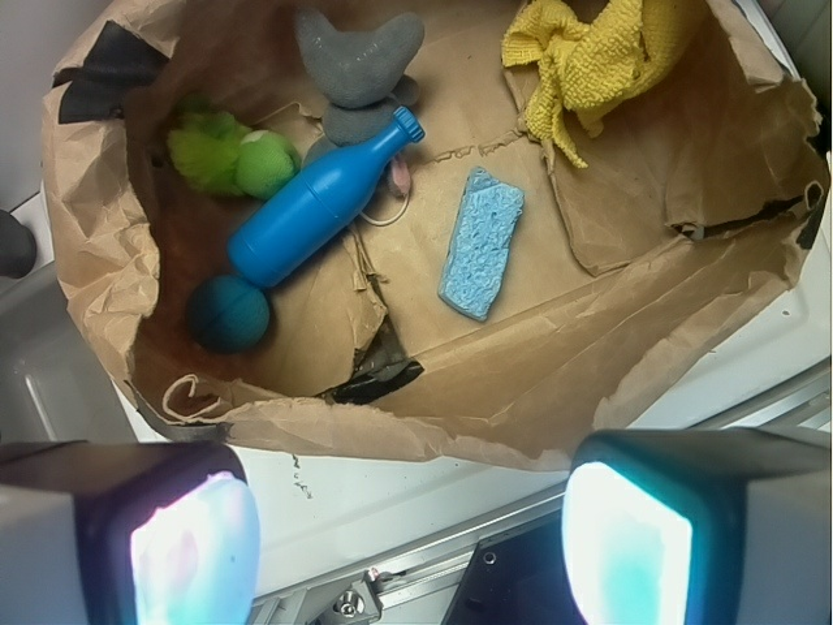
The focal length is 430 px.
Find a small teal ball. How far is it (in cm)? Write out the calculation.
Location: (228, 313)
Opposite edges: (191, 295), (263, 335)
Span in pixels = √((263 − 191)² + (335 − 295)²) = 82 px
True span ≈ 4.0 cm
Distance from the camera = focal length × true span ÷ span in pixels = 430 × 4.0 ÷ 82 = 21.0 cm
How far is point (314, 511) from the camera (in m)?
0.245
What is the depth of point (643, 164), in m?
0.219
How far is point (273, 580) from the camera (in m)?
0.248
